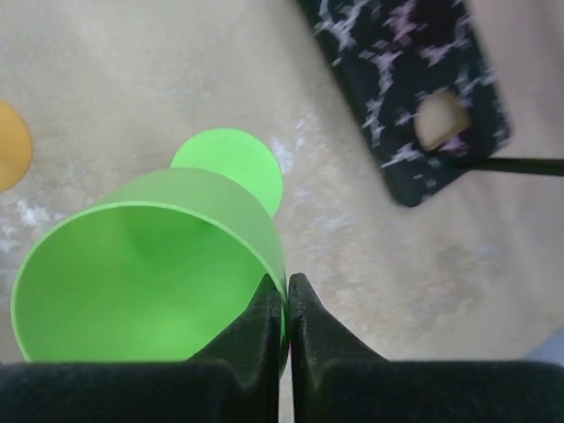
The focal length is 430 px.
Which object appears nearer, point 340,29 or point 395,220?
point 340,29

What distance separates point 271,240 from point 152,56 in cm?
25.3

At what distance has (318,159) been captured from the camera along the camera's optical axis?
391 mm

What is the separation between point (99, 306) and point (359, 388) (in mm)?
149

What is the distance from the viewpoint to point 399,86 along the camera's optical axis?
1.249 ft

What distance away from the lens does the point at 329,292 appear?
0.415m

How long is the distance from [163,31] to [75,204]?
15.3cm

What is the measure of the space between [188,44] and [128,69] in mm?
51

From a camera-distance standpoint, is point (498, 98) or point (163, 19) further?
point (498, 98)

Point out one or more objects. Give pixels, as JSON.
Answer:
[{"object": "green plastic wine glass", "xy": [149, 270]}]

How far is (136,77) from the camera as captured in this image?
341mm

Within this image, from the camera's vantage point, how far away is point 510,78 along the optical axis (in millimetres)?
433

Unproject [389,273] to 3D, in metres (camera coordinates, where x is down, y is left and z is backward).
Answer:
(0.063, -0.108, -0.430)

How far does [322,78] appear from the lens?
38.0 cm

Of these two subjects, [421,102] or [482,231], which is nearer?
[421,102]

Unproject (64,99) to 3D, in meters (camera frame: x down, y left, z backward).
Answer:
(-0.085, 0.165, -0.329)

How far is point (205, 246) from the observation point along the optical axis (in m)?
0.190

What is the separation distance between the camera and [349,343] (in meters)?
0.084
